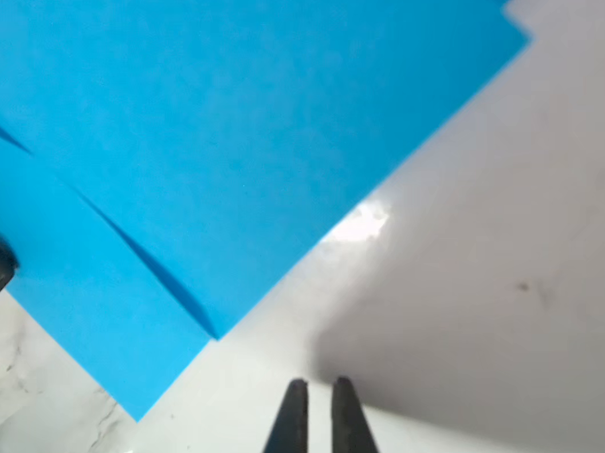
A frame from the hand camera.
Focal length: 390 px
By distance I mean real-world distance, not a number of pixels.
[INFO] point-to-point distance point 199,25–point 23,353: 0.21 m
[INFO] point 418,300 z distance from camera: 0.08 m
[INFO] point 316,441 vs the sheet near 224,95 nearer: The sheet near 224,95
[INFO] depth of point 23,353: 0.21 m
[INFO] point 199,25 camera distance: 0.07 m
